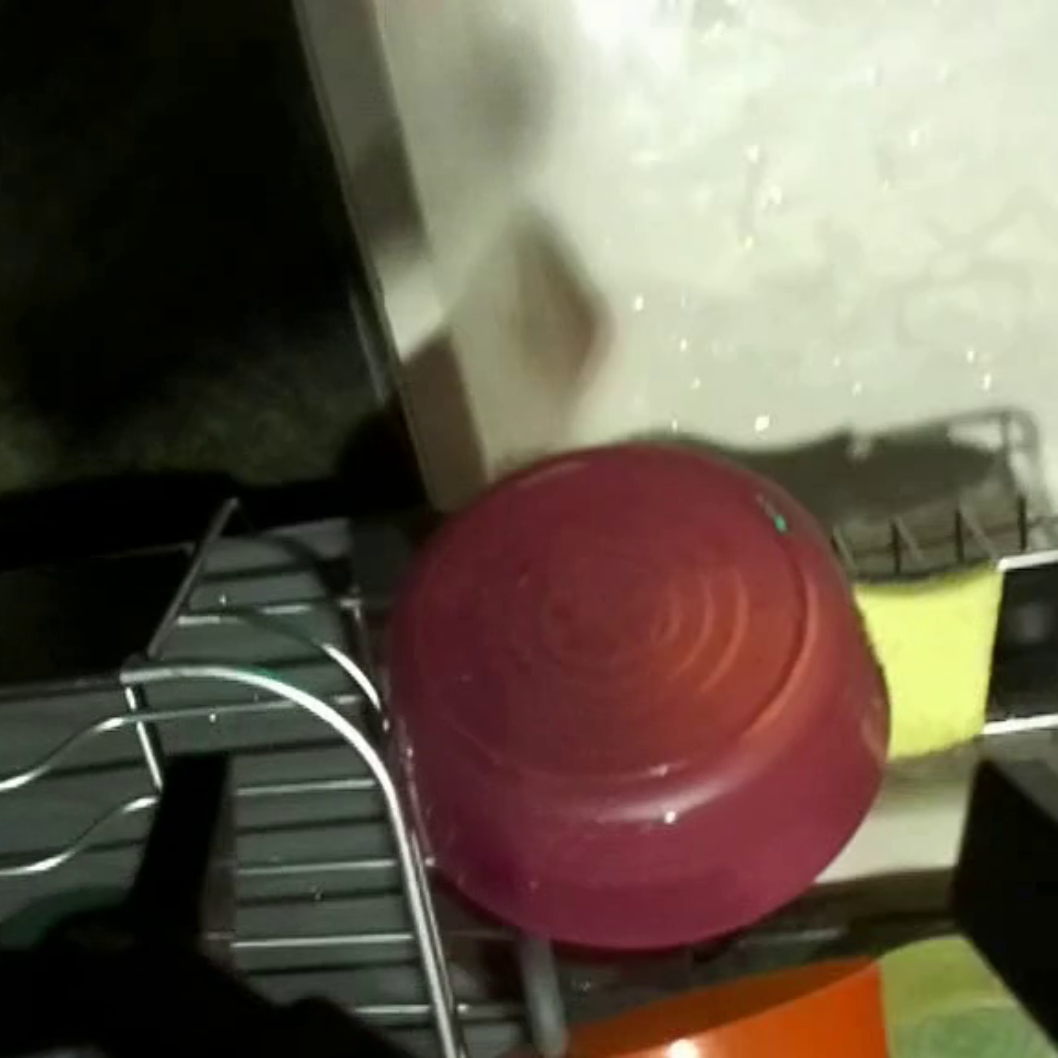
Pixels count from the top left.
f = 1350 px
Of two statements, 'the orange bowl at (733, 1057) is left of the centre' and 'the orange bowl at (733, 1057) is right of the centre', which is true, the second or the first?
The second.

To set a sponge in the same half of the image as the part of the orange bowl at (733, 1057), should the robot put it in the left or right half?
Right.

